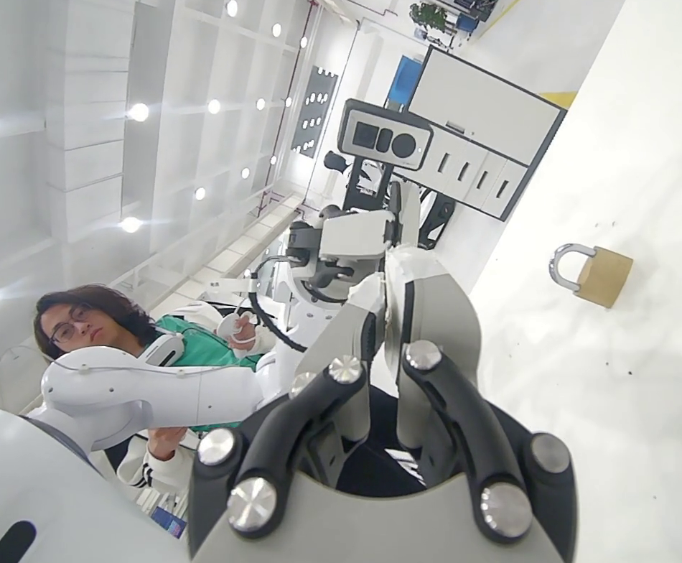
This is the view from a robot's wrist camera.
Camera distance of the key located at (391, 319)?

11.7 cm

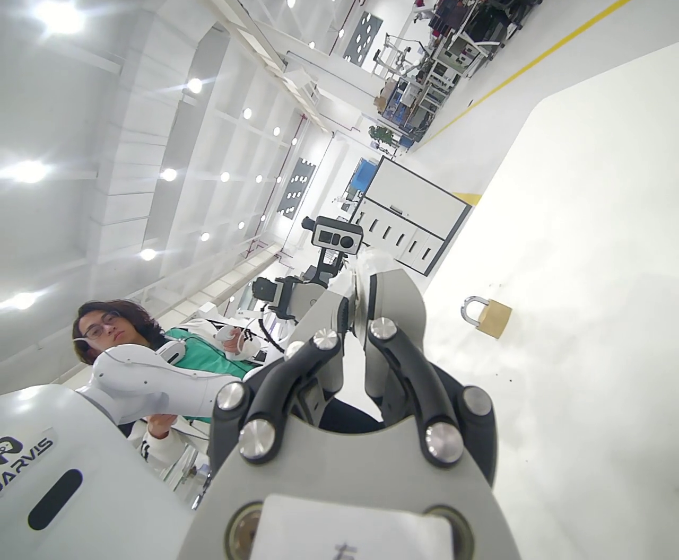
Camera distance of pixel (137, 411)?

46.8 cm

